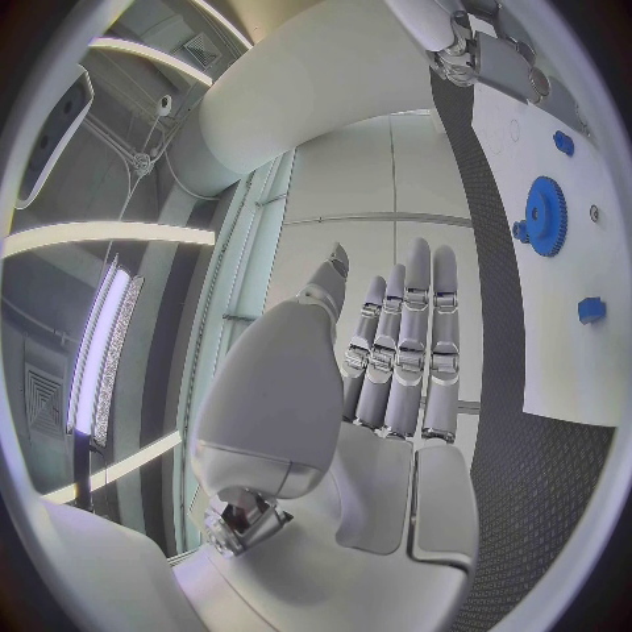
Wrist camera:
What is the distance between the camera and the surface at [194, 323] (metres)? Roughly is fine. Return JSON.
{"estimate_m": 1.34}
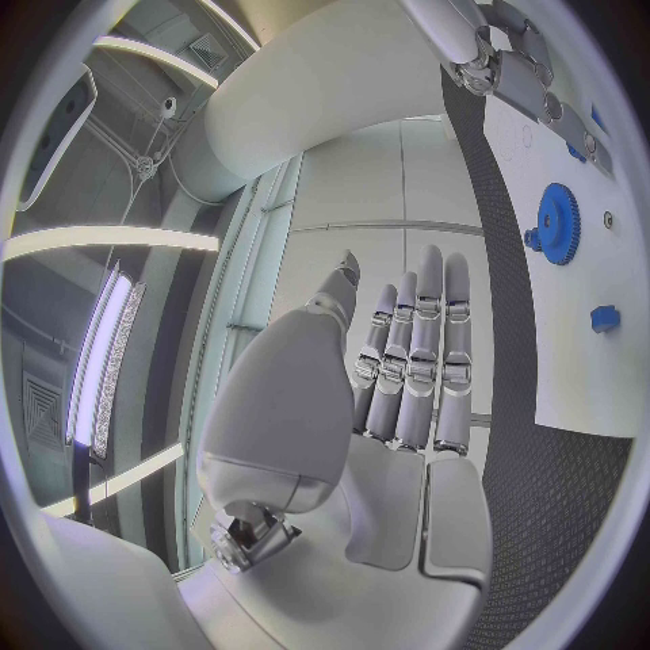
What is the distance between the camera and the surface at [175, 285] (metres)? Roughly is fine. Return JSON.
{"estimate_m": 1.44}
